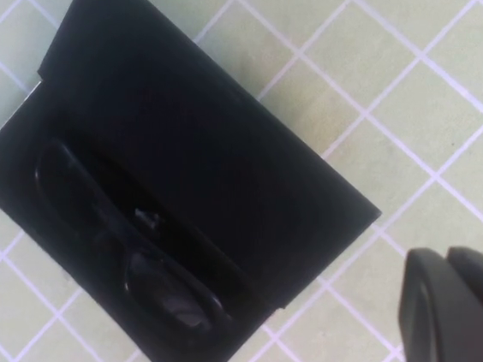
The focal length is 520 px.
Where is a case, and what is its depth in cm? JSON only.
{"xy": [205, 132], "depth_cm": 23.9}
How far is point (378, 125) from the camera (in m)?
0.296
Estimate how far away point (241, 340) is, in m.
0.251
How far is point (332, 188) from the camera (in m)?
0.224
